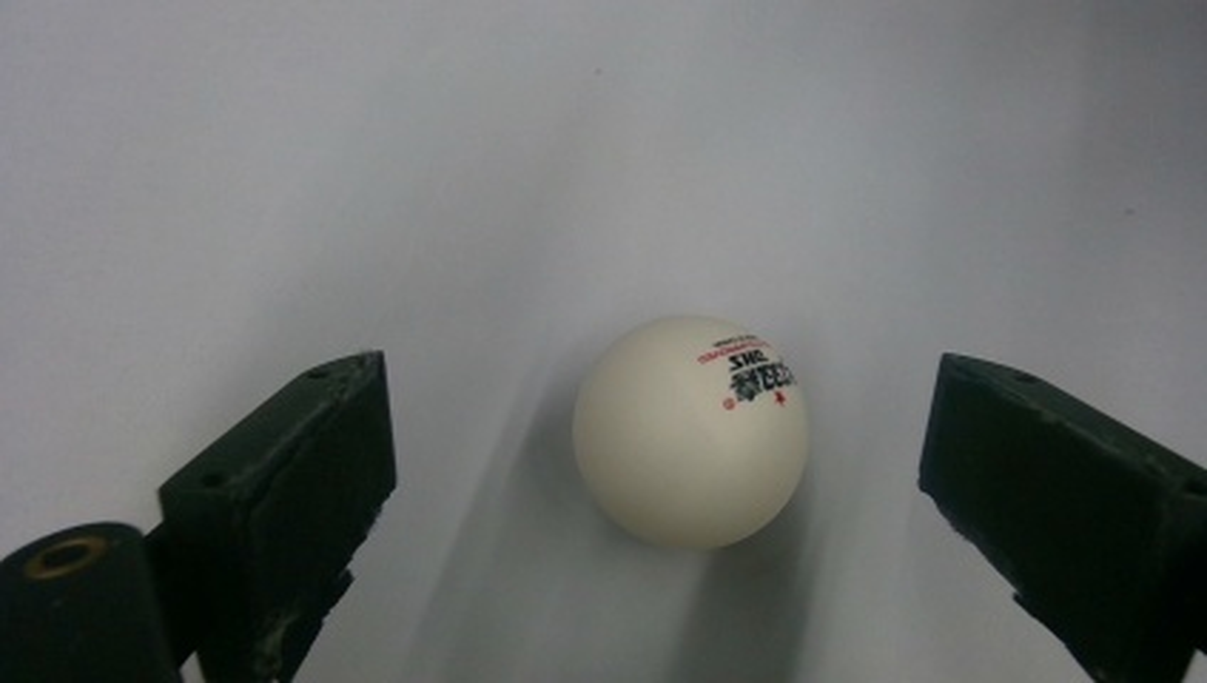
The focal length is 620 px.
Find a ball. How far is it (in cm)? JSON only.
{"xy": [690, 428], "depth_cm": 9.1}
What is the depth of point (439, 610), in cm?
11.9
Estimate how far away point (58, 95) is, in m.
0.165
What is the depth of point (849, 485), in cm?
12.7
